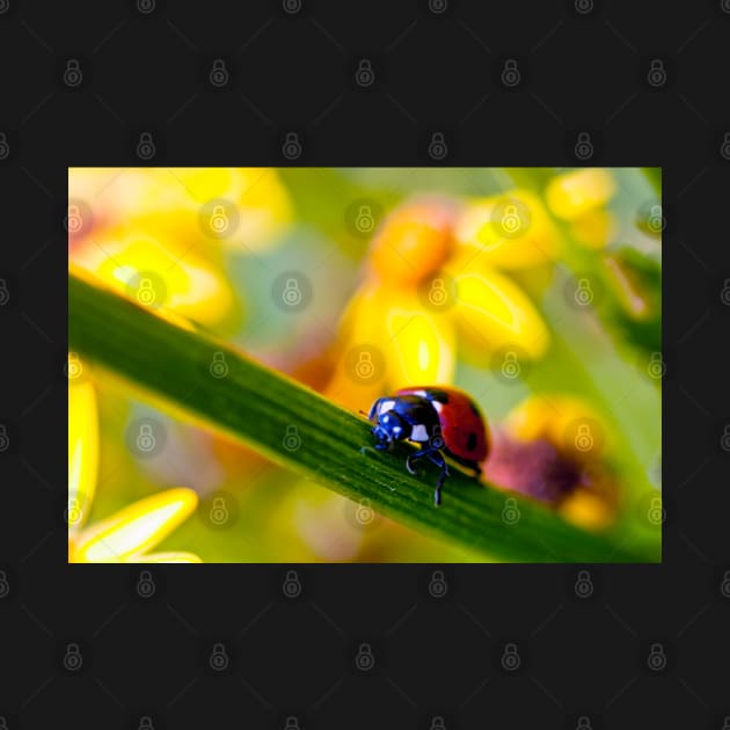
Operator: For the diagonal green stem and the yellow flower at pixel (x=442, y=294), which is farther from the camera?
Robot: The yellow flower
